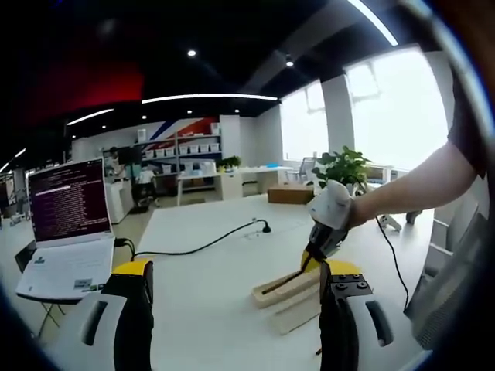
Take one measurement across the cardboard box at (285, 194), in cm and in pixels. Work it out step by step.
Actual span ≈ 27.8 cm
Opposite edges: (267, 194), (312, 194)
Span in the image = 312 - 267 = 45 px
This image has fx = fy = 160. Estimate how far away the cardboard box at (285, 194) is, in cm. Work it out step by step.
Depth = focal length × actual span / span in the image = 160 × 27.8 / 45 = 98.8 cm
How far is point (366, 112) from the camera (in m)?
2.01
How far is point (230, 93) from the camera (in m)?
4.00
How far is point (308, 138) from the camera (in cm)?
360.4
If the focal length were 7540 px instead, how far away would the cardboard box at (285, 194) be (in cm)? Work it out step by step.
Depth = focal length × actual span / span in the image = 7540 × 27.8 / 45 = 4658.0 cm
